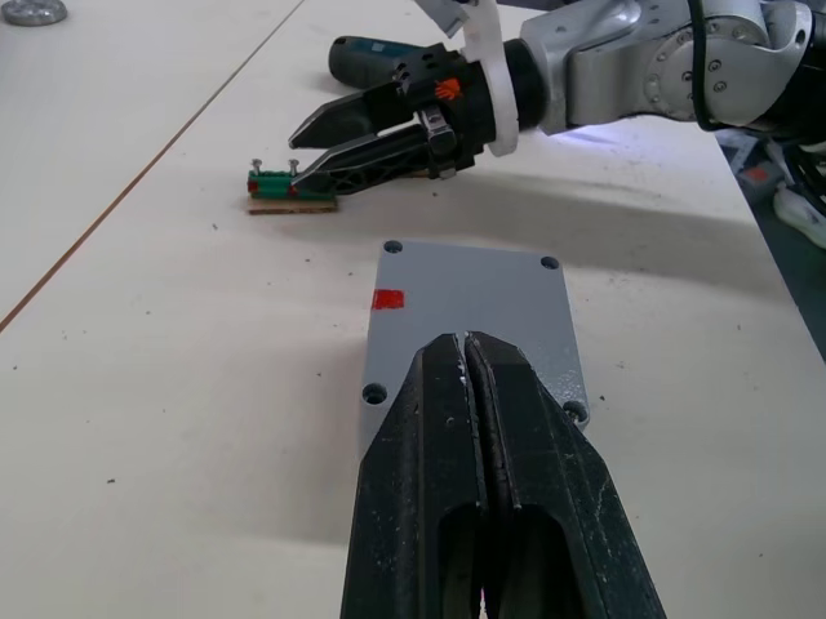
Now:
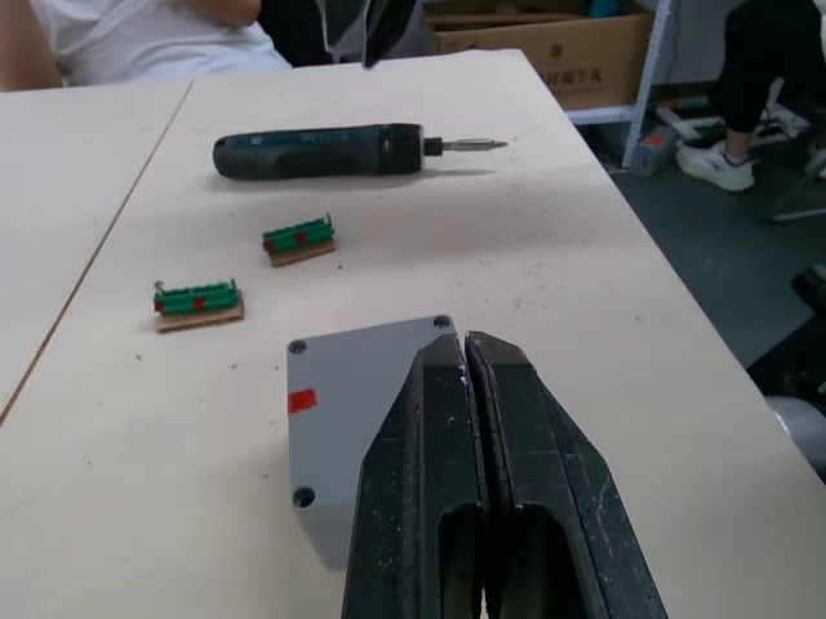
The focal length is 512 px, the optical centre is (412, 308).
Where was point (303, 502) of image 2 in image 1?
[371, 399]
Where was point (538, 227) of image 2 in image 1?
[648, 210]
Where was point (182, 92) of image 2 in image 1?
out of view
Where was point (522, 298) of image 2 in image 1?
[617, 274]
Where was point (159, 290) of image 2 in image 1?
[255, 169]
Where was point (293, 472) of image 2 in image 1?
[367, 367]
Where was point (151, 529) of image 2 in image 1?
[197, 390]
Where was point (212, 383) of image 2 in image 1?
[284, 270]
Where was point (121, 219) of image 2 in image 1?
[225, 93]
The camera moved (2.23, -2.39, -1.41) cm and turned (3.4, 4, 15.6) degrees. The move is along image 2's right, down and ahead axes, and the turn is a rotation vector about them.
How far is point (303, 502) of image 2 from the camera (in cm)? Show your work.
Same point in image 1: (371, 399)
Lens distortion: small
With the camera's turn undone = (371, 399) rotated by (-3.4, -4, -15.6) degrees = (365, 444)
Parallax in x = 365 - 303 = 62 px
Pixels from centre = 365 - 412 = -47 px
Depth = (focal length * move right - pixels from centre * move ahead) / parallax = (512 * 2.23 - (-47) * (-1.41)) / 62 = (1141.76 - 66.27) / 62 = 1075.49 / 62 = 17.3 cm
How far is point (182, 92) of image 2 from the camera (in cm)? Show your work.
Same point in image 1: out of view, so can't triangulate
Depth ≈ 57.9 cm
